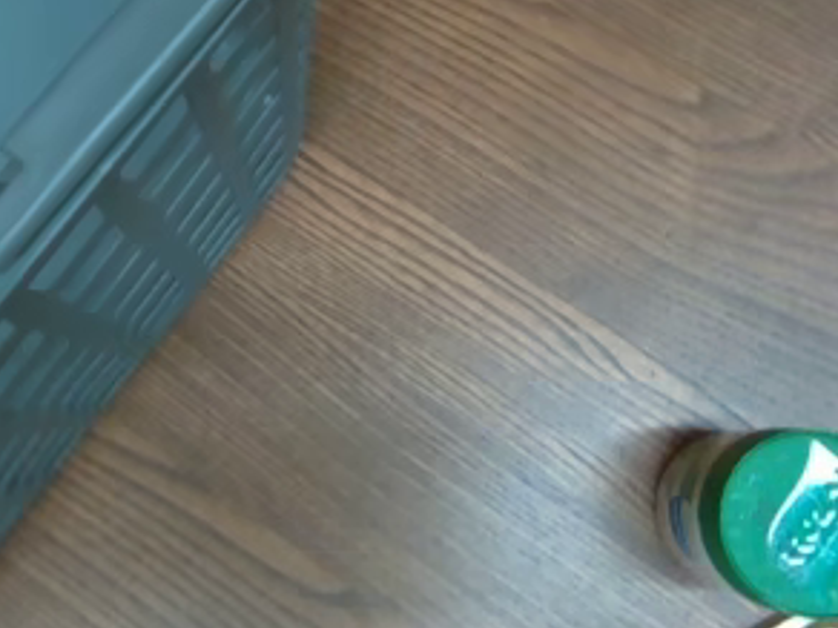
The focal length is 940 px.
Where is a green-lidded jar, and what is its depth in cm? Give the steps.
Pixel: (779, 500)
Edge pixels: (784, 431), (784, 612)
Apparent size = 612 − 431 = 181 px
True size ≈ 6.2 cm
Distance from the camera = focal length × true size / apparent size = 940 × 6.2 / 181 = 32.2 cm
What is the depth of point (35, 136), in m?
0.186
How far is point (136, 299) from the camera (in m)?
0.337
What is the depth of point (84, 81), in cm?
19.0
